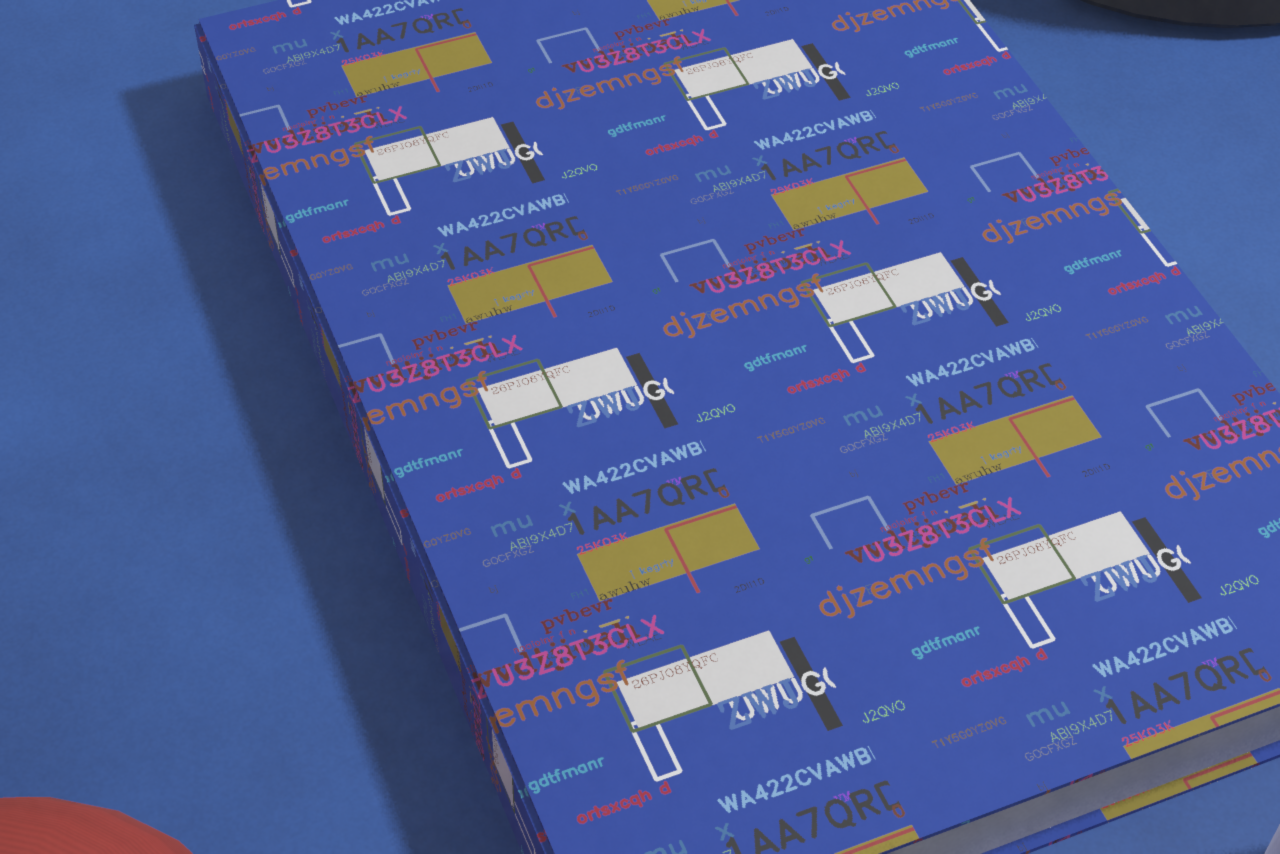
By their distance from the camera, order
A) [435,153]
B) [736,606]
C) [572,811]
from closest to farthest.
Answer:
1. [572,811]
2. [736,606]
3. [435,153]

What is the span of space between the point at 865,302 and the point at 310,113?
0.100 m

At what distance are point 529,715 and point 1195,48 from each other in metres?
0.200

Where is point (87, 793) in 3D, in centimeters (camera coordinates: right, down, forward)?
(-7.7, 5.1, 29.0)

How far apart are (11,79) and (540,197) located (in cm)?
11.1

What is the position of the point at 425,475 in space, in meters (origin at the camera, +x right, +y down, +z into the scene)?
(-0.031, 0.007, 0.304)

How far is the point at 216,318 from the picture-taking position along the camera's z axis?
34.7cm

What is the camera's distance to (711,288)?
0.329m

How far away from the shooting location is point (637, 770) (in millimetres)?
274

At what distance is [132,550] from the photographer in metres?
0.316

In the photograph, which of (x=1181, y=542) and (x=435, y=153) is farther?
(x=435, y=153)

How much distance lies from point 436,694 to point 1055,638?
8.8 cm

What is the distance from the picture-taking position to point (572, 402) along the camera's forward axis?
31.3cm

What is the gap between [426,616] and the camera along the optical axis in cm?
30.7

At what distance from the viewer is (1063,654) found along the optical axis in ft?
0.940

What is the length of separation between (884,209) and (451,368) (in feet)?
0.253

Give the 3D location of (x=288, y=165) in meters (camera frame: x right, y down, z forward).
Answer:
(-0.058, -0.043, 0.345)

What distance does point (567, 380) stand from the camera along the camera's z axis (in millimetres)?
316

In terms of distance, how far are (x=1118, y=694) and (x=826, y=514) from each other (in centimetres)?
4.8

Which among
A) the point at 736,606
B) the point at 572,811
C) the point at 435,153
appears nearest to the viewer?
the point at 572,811

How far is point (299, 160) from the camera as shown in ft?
1.134

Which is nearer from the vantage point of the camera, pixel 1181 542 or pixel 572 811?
pixel 572 811
